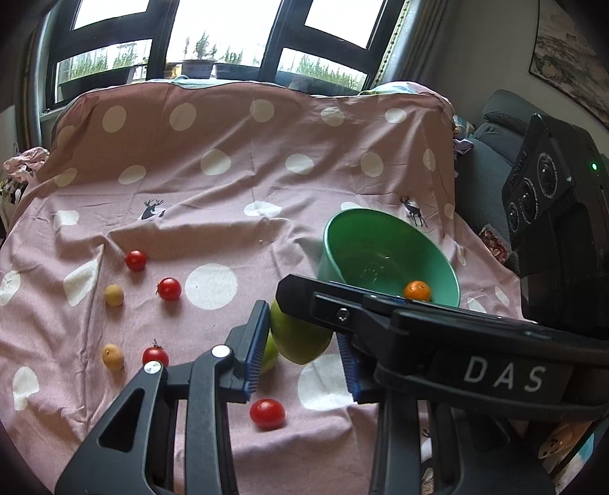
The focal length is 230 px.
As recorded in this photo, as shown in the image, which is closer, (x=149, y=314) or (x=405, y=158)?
(x=149, y=314)

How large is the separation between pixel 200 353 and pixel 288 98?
2.047ft

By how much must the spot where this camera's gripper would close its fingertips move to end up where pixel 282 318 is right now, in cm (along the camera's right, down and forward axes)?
(-1.1, -0.2, -2.2)

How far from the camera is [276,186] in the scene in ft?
1.566

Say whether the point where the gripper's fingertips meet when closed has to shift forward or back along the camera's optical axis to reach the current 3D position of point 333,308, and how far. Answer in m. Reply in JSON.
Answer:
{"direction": "back", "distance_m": 0.048}

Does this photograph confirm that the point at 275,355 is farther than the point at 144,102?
No

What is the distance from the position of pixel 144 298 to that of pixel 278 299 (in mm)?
225

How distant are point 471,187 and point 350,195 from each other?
0.481 metres

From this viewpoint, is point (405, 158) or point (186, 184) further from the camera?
point (405, 158)

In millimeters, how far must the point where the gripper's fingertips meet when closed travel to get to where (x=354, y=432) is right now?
131

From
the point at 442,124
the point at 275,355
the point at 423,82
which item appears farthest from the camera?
the point at 423,82

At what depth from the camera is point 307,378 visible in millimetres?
211

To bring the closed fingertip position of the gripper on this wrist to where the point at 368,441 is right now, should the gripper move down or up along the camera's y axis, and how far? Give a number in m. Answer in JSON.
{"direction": "down", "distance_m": 0.137}

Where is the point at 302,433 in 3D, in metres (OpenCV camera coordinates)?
(-0.002, 0.149, 0.146)

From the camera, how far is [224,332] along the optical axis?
234mm

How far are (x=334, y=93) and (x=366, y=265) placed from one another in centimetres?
133.0

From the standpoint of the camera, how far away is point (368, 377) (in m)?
0.069

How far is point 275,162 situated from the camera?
1.671 ft

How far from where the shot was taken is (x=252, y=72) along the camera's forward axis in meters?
0.944

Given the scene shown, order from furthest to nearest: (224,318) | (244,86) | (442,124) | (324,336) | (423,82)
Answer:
(423,82), (442,124), (244,86), (224,318), (324,336)

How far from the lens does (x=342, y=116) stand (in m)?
0.580

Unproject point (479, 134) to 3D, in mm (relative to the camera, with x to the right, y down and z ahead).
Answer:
(780, -512, 734)

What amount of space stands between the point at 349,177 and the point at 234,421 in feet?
1.834

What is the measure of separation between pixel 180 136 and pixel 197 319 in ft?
1.425

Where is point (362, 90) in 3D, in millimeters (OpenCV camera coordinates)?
(377, -1042, 1242)

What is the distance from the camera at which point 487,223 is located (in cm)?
56.1

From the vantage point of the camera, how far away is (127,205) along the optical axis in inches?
12.81
